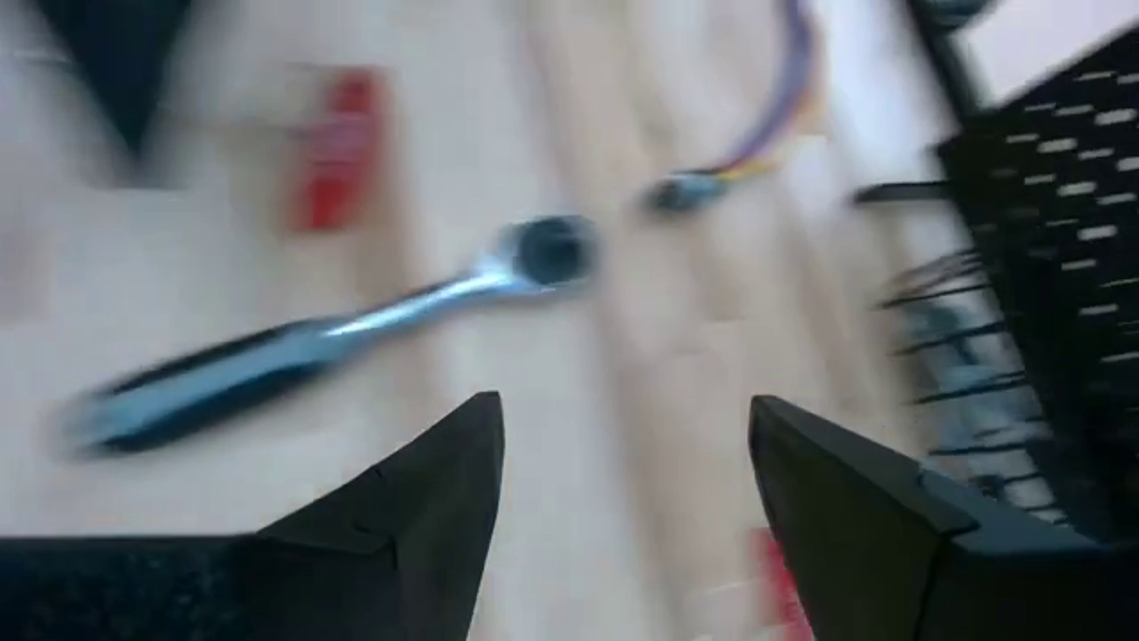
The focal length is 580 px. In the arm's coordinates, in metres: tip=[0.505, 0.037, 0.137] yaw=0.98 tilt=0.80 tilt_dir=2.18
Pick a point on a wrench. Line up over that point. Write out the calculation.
Wrench: pixel (321, 348)
Going straight down, the gripper lands at: (482, 486)
Offset right in the image ≈ -0.065 m
Offset up in the image ≈ 0.042 m
Image right, in the arm's axes = (cos(yaw), sin(yaw)) = (cos(0.98), sin(0.98)) = (0.557, 0.830)
Image up, in the arm's axes = (-sin(yaw), cos(yaw)) = (-0.830, 0.557)
Move = offset right * image right + offset up * image up = -0.065 * (0.557, 0.830) + 0.042 * (-0.830, 0.557) = (-0.071, -0.031) m
Goal = tip + move = (0.505, 0.037) + (-0.071, -0.031) = (0.434, 0.006) m
Distance to move = sqrt((-0.071)^2 + (-0.031)^2) = 0.077 m
Lined up before the move (within 0.02 m)? 0.077 >= 0.02, so no
